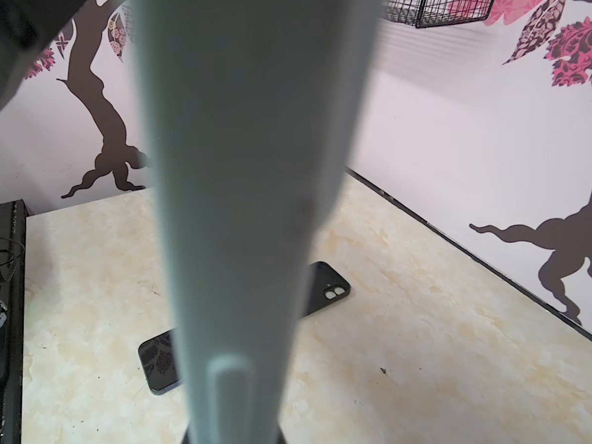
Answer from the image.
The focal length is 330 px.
Which has the larger distance to the camera, the point at column 589, row 217 or the point at column 444, row 180? Answer: point at column 444, row 180
Which lies at a shorter distance from the camera: the point at column 446, row 379 or the point at column 122, row 172? Answer: point at column 446, row 379
distance from camera to the point at column 531, row 288 in centimeters? Number only. Answer: 62.9
